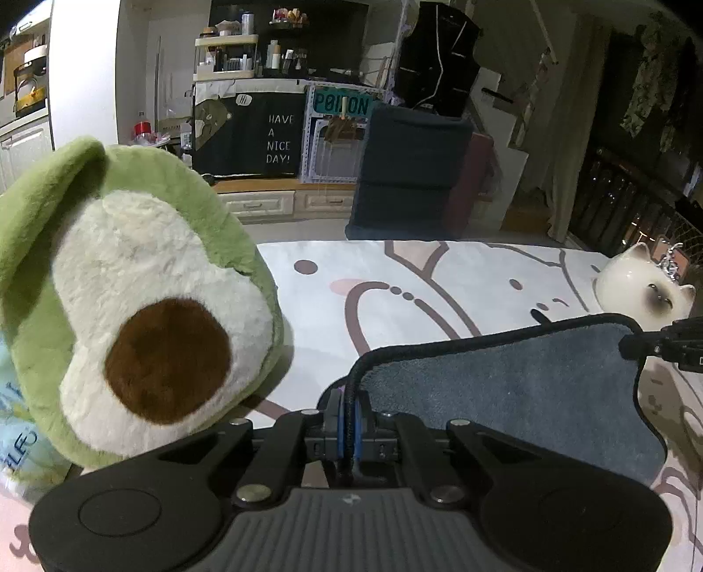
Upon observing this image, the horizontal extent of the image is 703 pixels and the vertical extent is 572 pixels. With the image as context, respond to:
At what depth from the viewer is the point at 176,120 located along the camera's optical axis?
60.84 inches

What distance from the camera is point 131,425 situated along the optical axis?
130mm

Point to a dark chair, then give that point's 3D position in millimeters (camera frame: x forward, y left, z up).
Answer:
[411, 172], at (958, -195, 476)

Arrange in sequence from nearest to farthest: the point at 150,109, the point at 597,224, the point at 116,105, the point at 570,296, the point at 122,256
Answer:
the point at 122,256 < the point at 570,296 < the point at 116,105 < the point at 150,109 < the point at 597,224

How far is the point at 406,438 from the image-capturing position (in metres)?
0.087

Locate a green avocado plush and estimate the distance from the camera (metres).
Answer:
[132,299], 0.129 metres

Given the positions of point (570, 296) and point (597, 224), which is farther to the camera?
point (597, 224)

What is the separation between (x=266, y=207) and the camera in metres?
1.768

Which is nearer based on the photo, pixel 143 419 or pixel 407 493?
pixel 407 493

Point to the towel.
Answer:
[505, 387]

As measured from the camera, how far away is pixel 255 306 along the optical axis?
181 millimetres

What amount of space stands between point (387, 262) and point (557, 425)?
0.798ft

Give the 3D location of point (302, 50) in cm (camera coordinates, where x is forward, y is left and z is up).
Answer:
(128.3, 25.3, 143.0)

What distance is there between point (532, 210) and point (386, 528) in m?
2.943

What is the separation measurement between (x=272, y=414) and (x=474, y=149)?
6.064ft

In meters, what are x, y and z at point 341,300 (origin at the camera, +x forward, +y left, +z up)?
(0.301, 0.008, 0.019)

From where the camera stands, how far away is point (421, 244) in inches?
15.76

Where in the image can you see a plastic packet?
[18, 423]

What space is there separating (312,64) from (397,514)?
2.175 metres

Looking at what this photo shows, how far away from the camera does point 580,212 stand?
2311 millimetres

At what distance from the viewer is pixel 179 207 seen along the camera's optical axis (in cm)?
14.9
